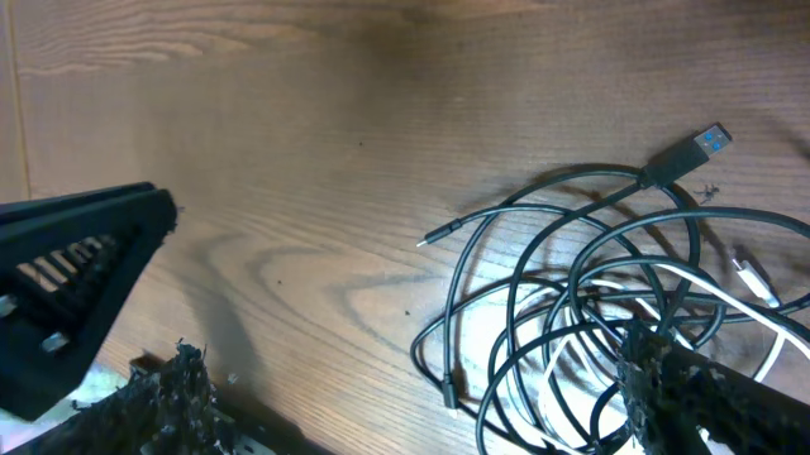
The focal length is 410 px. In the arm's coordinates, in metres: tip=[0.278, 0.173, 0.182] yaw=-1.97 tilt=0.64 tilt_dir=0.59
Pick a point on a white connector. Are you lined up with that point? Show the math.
White connector: pixel (754, 282)
Where the gripper would land if it went straight down: (563, 256)
Offset right in the image: about 0.094 m
Offset up in the image: about -0.004 m
Image right, in the arm's axes = (cos(yaw), sin(yaw)) = (cos(-1.97), sin(-1.97)) = (-0.389, -0.921)
Image up, in the arm's axes = (-sin(yaw), cos(yaw)) = (0.921, -0.389)
Move = offset right * image right + offset up * image up = 0.094 * (-0.389, -0.921) + (-0.004) * (0.921, -0.389) = (-0.040, -0.085) m
New position = tip + move = (0.278, 0.173) + (-0.040, -0.085) = (0.238, 0.088) m
Length of the move = sqrt((-0.040)^2 + (-0.085)^2) = 0.094 m
Lined up (within 0.02 m)? 0.094 >= 0.02, so no
